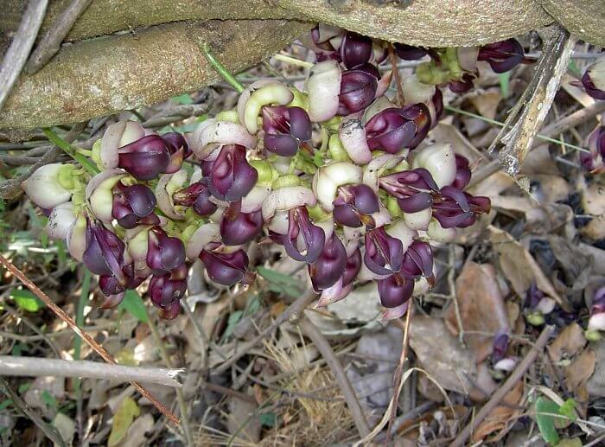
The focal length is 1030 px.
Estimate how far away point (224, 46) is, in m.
0.783
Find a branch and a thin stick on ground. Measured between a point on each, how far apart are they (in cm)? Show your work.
Branch: pixel (336, 373), depth ≈ 101.4 cm
Thin stick on ground: pixel (400, 372), depth ≈ 94.5 cm
Gap in the image plane ≈ 5.7 cm
Depth gap = 101.4 - 94.5 = 6.9 cm
Distance = √(gap in the image plane² + depth gap²) = √(5.7² + 6.9²) = 8.9 cm
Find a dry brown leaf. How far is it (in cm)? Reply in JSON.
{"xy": [479, 307], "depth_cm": 110.2}
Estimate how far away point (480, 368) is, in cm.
107.4
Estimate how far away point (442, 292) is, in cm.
114.8
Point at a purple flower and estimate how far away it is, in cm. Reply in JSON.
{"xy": [398, 128], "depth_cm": 74.9}
